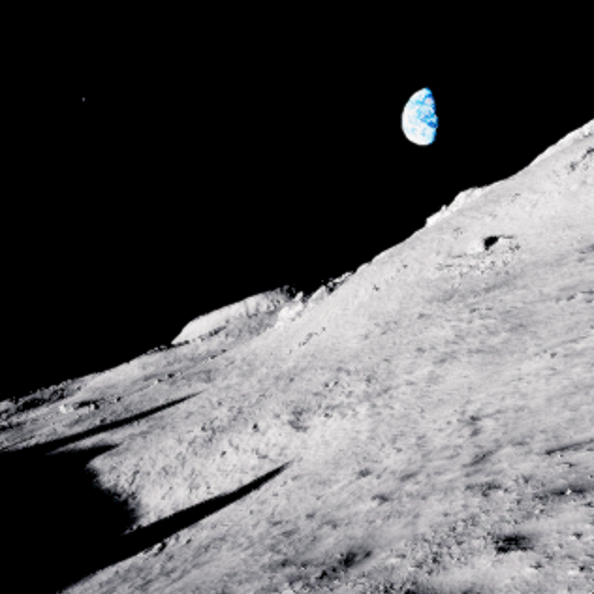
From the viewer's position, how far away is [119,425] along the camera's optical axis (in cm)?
7190

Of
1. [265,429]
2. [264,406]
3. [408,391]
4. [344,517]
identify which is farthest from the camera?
[264,406]

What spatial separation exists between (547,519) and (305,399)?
34725mm

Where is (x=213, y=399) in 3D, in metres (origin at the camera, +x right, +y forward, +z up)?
(-9.22, 63.94, -11.31)

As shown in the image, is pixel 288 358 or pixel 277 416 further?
pixel 288 358

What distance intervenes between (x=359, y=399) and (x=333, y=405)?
2565 mm

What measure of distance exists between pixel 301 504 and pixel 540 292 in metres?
23.9

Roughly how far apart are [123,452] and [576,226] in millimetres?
42502

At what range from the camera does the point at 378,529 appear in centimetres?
819

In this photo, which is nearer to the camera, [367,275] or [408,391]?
[408,391]

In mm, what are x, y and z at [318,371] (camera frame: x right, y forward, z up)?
(1516, 47268, -6027)

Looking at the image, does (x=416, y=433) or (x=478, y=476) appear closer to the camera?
(x=478, y=476)

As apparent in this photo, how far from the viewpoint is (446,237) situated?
67.5 meters

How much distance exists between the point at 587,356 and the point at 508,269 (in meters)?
35.5

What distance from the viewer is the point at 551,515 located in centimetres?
551

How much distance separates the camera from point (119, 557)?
23981 millimetres

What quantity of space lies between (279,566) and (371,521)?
154cm

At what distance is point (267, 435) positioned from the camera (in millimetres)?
35806

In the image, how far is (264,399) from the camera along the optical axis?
46692 mm

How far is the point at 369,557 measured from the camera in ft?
22.6

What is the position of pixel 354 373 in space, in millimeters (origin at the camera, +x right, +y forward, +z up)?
(3630, 40033, -5208)

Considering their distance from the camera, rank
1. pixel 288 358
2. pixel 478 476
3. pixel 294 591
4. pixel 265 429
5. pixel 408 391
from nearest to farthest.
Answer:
pixel 294 591
pixel 478 476
pixel 408 391
pixel 265 429
pixel 288 358

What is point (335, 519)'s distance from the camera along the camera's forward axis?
10551 mm
